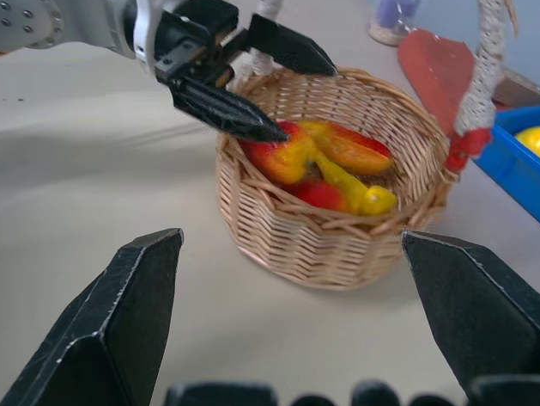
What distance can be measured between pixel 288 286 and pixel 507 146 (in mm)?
308

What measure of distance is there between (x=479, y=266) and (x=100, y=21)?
24.7 centimetres

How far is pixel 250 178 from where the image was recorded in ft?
0.768

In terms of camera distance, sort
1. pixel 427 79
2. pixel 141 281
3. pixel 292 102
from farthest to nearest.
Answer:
pixel 427 79
pixel 292 102
pixel 141 281

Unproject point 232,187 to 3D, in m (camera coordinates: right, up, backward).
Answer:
(-0.029, 0.012, -0.267)

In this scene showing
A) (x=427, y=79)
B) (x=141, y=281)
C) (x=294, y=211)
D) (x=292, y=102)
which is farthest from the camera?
(x=427, y=79)

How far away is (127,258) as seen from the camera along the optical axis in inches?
2.83

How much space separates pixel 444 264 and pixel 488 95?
0.157 metres

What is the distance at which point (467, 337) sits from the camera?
7.3 centimetres

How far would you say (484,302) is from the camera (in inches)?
2.68

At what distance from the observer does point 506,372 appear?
0.063 m

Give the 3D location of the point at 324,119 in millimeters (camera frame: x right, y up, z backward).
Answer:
(61, 93, -379)

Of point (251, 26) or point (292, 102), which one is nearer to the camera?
point (251, 26)

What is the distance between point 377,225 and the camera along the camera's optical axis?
0.733 ft

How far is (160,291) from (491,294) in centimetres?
7.1

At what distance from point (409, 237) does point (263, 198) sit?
0.139m

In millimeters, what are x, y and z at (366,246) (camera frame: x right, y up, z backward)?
(66, -30, -233)

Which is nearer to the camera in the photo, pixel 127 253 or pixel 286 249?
pixel 127 253

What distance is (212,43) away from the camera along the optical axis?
0.207 meters

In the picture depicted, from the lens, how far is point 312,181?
0.280 metres

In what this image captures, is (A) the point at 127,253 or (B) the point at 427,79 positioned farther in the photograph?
(B) the point at 427,79

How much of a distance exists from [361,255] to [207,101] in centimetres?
14.8

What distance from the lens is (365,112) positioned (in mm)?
356
